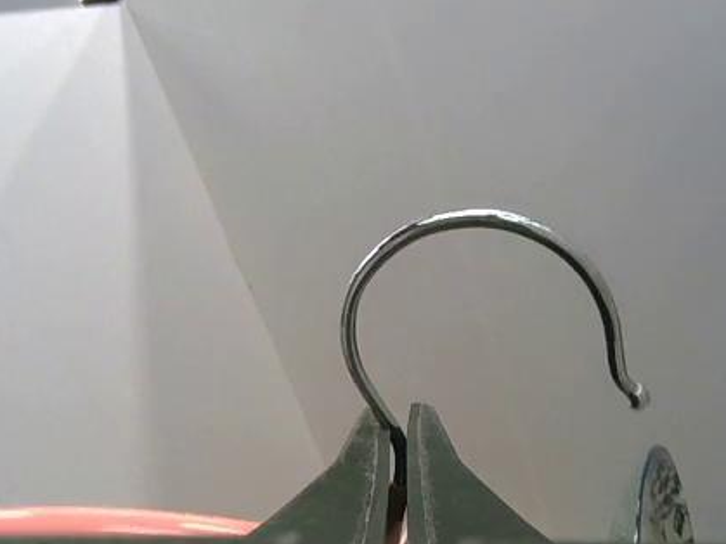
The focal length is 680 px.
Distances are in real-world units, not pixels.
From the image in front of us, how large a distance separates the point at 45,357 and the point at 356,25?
0.546 m

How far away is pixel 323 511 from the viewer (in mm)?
85

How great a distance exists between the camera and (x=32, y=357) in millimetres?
835

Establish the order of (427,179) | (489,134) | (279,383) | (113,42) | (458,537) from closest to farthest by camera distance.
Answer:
1. (458,537)
2. (489,134)
3. (427,179)
4. (113,42)
5. (279,383)

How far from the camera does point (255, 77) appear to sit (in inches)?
36.86

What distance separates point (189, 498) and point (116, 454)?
12.4cm

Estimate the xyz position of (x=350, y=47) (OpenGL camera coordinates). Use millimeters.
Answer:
(-13, 265, -838)

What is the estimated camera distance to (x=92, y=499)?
84.6 cm

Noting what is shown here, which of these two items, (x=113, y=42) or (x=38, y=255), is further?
(x=113, y=42)

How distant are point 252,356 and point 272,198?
0.812 ft

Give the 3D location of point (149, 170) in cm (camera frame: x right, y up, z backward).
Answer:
(-29.9, 14.1, -99.7)

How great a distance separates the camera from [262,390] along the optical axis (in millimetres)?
1061

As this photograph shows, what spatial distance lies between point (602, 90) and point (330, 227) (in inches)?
15.93

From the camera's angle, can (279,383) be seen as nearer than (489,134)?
No

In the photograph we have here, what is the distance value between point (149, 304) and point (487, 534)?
0.930 m

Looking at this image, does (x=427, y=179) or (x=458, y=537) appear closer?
(x=458, y=537)

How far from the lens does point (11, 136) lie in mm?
876

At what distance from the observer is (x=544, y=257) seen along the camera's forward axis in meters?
0.778

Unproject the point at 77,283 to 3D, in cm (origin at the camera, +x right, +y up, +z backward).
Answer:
(-36.2, -1.6, -89.0)

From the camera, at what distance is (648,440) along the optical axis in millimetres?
772

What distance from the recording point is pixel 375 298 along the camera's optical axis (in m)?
0.942

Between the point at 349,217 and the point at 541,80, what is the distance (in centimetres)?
31.6

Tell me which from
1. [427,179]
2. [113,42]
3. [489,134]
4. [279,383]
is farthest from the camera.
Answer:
[279,383]
